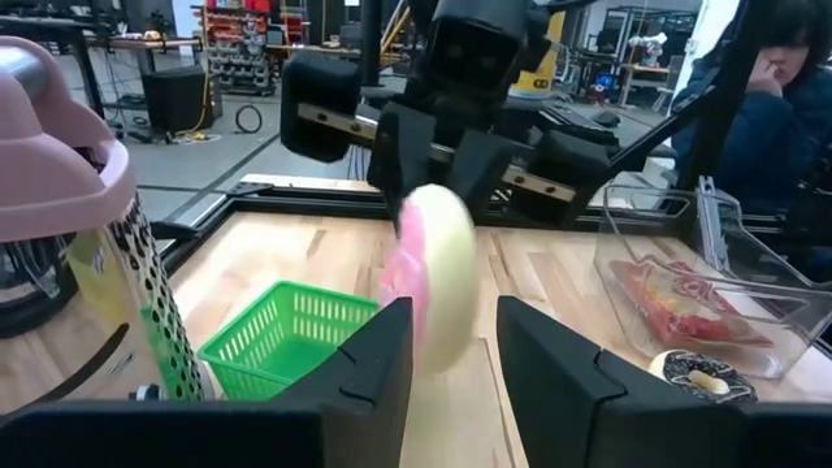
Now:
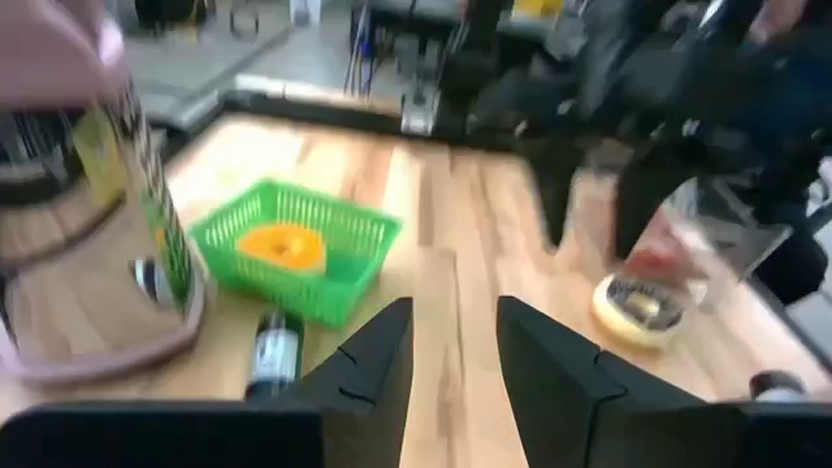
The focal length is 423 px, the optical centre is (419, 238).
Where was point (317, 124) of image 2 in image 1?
[327, 216]
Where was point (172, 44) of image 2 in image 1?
[179, 145]
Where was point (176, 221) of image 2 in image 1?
[184, 341]
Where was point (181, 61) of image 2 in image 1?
[190, 164]
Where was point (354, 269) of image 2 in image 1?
hidden
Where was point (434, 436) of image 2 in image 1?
out of view
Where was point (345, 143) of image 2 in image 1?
[356, 233]
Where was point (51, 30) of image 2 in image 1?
[53, 158]
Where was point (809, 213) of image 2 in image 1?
out of view
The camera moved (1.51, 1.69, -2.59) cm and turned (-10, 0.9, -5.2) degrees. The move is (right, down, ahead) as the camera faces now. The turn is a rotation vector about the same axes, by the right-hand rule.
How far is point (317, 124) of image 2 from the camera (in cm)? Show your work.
Same point in image 1: (327, 216)
Lens distortion: small
With the camera's turn undone = (327, 216) rotated by (10, -0.9, 5.2) degrees = (323, 131)
Parallax in y = 131 - 124 = 7 px, too small to triangulate
Depth: about 68.5 cm
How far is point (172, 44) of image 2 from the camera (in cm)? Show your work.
Same point in image 1: (179, 145)
Lens distortion: small
With the camera's turn undone = (179, 145) rotated by (10, -0.9, 5.2) degrees = (169, 39)
Parallax in y = 39 - 44 = -5 px, too small to triangulate
Depth: about 345.7 cm
